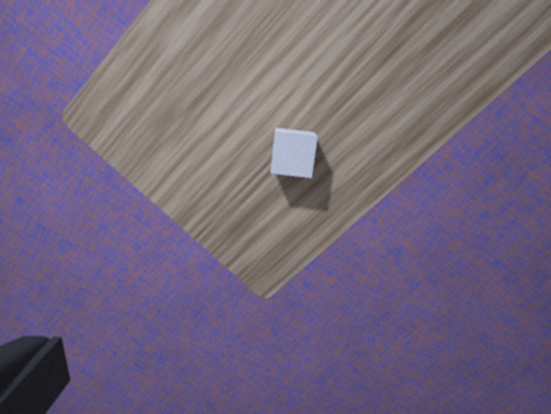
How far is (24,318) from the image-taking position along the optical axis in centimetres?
31.5

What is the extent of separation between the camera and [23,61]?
254 millimetres

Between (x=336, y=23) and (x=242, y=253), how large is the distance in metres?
0.184

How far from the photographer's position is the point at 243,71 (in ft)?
0.830

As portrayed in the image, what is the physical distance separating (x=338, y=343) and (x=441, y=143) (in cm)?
18.8

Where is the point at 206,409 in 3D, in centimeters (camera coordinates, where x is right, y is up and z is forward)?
(-6.6, -19.2, 34.0)

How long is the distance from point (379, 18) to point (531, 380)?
337 mm

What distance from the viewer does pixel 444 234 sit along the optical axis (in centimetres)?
28.6

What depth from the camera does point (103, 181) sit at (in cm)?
27.8

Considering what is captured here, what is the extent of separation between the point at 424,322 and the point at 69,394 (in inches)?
13.16

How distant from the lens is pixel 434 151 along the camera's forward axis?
0.267 meters

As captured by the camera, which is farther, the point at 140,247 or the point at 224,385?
the point at 224,385

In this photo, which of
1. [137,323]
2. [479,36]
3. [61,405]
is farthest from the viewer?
[61,405]

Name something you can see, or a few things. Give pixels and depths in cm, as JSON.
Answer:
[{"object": "block", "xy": [293, 152], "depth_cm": 24.0}]

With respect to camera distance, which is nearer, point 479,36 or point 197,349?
point 479,36

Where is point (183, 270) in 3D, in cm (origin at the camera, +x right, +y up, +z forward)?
(-7.7, -5.3, 29.9)

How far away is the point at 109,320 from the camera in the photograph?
0.314 meters

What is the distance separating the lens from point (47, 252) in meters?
0.297
